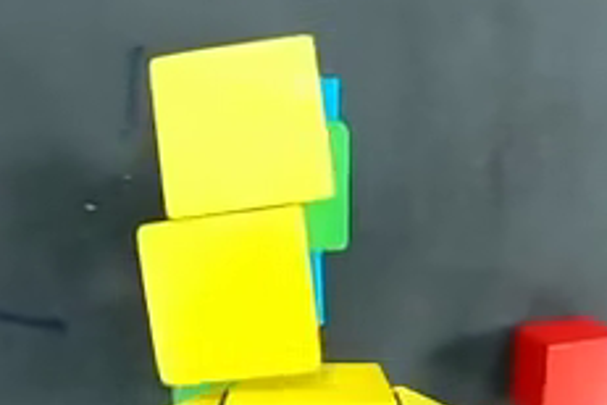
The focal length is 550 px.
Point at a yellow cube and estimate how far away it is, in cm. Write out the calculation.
Location: (240, 109)
Edge pixels: (229, 44), (252, 209)
Apparent span = √((252 - 229)² + (209 - 44)²) = 167 px
Actual span ≈ 3.0 cm
Distance = focal length · actual span / apparent span = 550 · 3.0 / 167 = 9.9 cm
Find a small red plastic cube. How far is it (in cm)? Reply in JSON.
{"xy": [566, 358], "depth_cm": 15.8}
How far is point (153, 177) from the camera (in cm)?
18.5
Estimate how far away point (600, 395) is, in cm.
15.7
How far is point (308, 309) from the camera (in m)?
0.098
